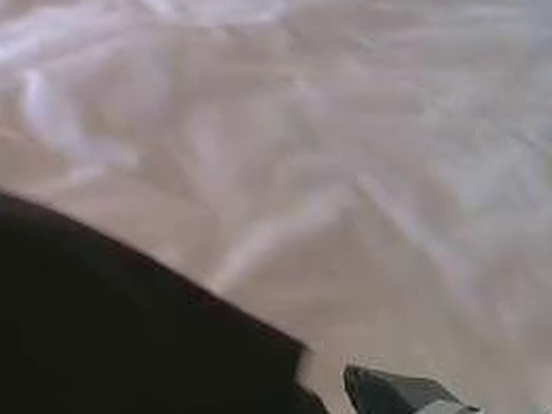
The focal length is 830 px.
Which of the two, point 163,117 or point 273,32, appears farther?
point 273,32

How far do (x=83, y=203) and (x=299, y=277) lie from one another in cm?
10.9

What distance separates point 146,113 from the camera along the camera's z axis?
20.60 inches

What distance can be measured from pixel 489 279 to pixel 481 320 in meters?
0.037

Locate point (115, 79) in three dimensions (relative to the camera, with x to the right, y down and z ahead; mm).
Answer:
(-108, -86, 549)

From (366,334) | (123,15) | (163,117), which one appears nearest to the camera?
(366,334)

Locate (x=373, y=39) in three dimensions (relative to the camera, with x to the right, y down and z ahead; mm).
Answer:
(91, -163, 831)

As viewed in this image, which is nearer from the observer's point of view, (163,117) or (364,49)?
(163,117)

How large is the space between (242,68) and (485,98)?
0.688 ft

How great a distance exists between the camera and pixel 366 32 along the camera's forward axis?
2.783ft

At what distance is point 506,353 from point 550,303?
60 mm

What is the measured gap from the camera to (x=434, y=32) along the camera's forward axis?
2.991 feet

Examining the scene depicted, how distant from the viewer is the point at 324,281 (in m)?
0.405

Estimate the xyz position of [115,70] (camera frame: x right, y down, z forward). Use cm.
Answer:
(-11.0, -9.4, 55.9)

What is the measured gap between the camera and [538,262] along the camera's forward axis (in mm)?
477

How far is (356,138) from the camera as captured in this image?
1.881 feet

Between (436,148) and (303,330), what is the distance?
26.5cm

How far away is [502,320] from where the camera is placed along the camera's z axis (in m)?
0.425

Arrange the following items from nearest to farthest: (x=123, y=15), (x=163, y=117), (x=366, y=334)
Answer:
(x=366, y=334) → (x=163, y=117) → (x=123, y=15)

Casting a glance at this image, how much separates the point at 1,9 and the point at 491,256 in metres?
0.454

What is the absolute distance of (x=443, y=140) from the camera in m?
0.601

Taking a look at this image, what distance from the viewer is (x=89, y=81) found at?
0.537 m
